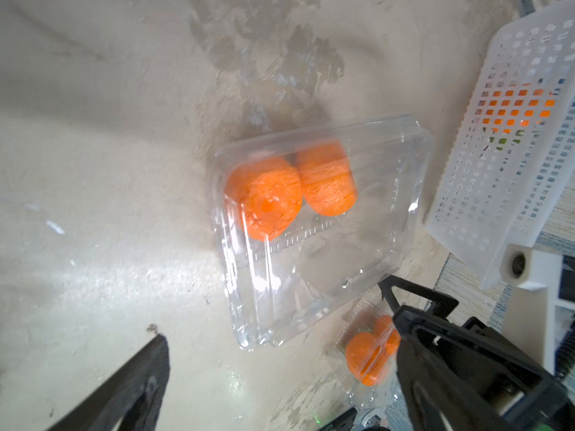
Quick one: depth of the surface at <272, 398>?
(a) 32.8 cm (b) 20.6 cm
(a) 32.8 cm
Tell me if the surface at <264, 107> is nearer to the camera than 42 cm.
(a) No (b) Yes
(b) Yes
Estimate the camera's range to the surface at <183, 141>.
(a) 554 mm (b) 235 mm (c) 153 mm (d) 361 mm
(c) 153 mm
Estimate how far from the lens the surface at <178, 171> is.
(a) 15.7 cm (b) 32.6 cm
(a) 15.7 cm
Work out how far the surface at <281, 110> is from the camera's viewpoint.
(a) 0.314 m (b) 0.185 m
(b) 0.185 m
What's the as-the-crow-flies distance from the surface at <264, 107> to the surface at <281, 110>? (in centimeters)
1.5 cm
